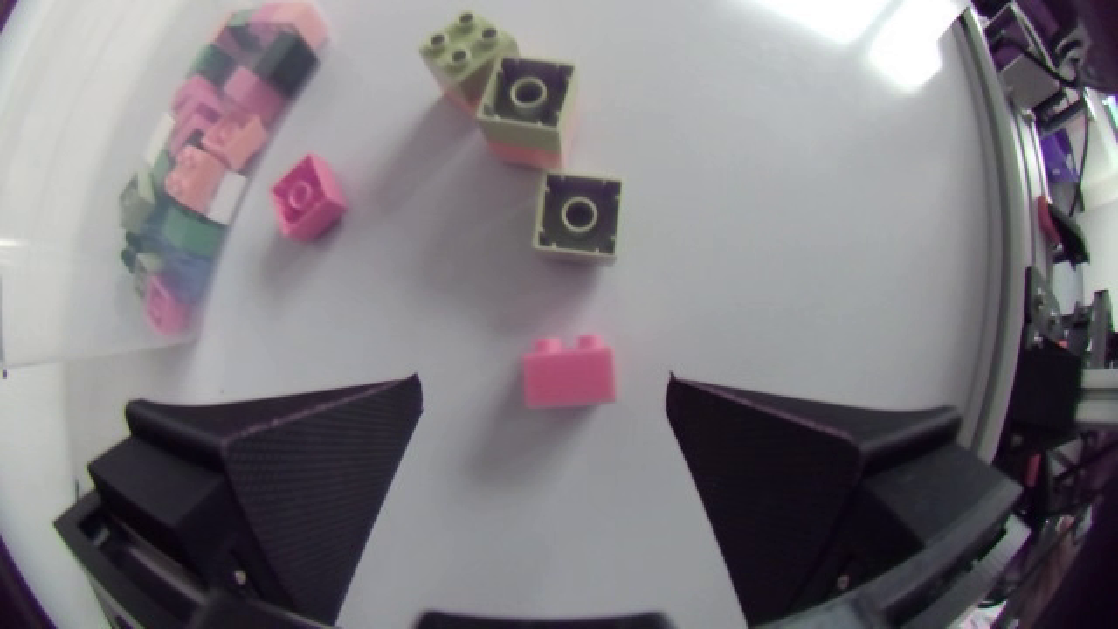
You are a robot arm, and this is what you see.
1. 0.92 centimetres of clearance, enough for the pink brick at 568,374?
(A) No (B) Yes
(A) No
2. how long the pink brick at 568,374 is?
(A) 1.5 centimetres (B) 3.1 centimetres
(B) 3.1 centimetres
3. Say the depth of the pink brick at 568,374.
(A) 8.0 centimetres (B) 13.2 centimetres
(B) 13.2 centimetres
